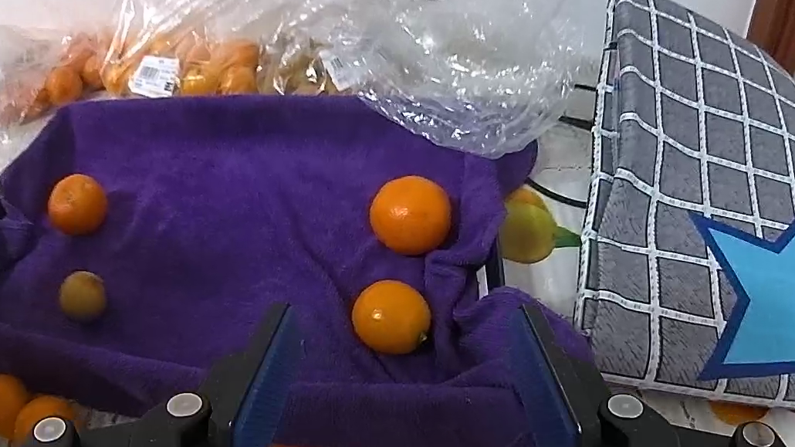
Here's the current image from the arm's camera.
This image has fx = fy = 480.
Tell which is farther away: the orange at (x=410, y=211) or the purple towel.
purple towel

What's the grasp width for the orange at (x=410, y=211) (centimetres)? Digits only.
4.2

